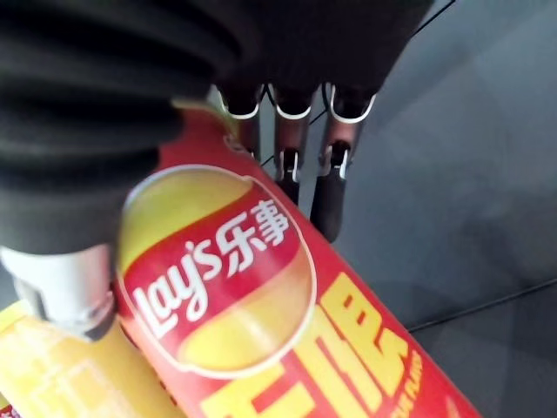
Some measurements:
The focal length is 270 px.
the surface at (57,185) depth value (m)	0.049
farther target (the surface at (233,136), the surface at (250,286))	surface at (233,136)
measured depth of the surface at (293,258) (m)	0.075
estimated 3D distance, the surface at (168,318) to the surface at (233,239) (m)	0.026
